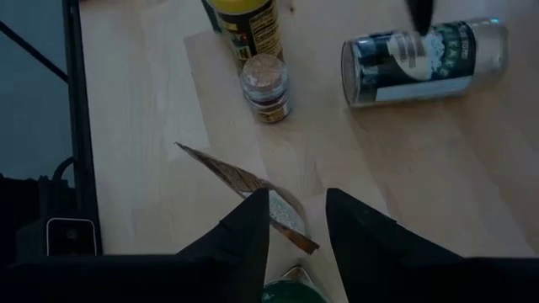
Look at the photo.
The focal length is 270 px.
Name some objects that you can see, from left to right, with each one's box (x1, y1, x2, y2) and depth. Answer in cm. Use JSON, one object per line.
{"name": "yellow-lidded black container", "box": [210, 0, 283, 66], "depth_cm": 19.8}
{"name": "small cork-topped glass jar", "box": [240, 54, 291, 123], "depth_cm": 20.8}
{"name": "glass jar with label", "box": [341, 19, 508, 107], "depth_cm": 20.1}

